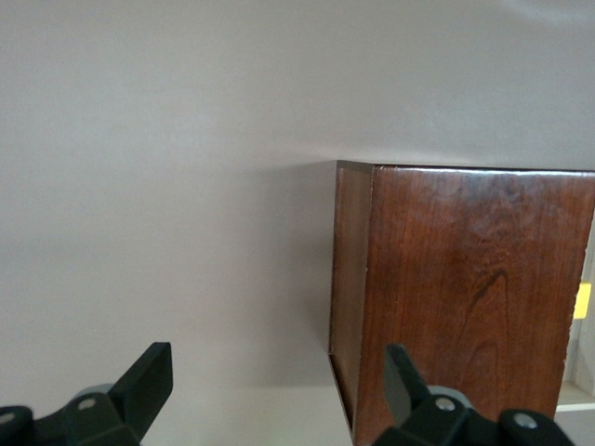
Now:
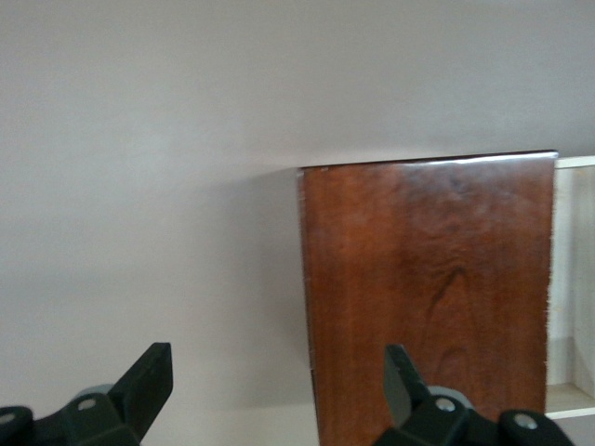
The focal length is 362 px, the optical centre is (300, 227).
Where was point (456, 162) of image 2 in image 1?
[514, 173]
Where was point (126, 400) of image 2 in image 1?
on the gripper
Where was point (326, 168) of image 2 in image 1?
[398, 168]
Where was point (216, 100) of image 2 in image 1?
[267, 87]
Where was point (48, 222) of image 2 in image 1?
[85, 190]
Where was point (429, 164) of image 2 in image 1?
[490, 173]
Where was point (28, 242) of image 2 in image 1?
[61, 209]
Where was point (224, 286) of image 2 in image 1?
[255, 269]
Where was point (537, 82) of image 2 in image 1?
[567, 103]
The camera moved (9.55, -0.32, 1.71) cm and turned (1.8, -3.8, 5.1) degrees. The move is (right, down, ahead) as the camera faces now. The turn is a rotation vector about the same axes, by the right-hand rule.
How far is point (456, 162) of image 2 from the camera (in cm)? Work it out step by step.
Match in image 1: (514, 173)
Lens distortion: small
Without the rotation = (514, 173) rotated by (-1.8, 3.8, -5.1) degrees = (541, 162)
Shift in x = 541 - 456 = 85 px
Pixels from centre = 541 - 300 = 241 px
Depth = (focal length * move right - pixels from centre * move ahead) / shift = (362 * 9.55 - 241 * 1.71) / 85 = (3457.1 - 412.11) / 85 = 3044.99 / 85 = 35.8 cm
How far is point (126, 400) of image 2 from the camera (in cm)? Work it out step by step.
Match in image 1: it moves with the camera, so can't triangulate
Depth ≈ 11.4 cm
